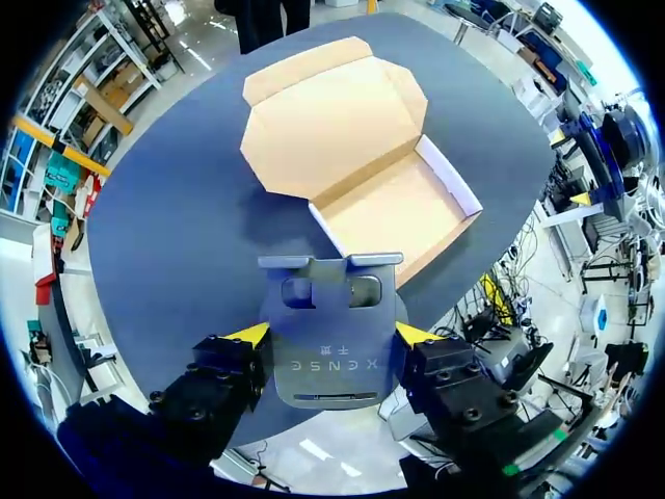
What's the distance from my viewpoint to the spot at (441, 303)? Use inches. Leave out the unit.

11.1

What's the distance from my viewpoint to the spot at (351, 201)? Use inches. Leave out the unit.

11.7

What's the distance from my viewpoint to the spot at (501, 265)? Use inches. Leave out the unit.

39.8

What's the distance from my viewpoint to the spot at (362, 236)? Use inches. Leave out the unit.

11.4

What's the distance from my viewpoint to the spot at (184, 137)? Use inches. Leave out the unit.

12.8

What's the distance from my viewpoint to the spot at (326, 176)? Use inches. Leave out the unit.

10.0

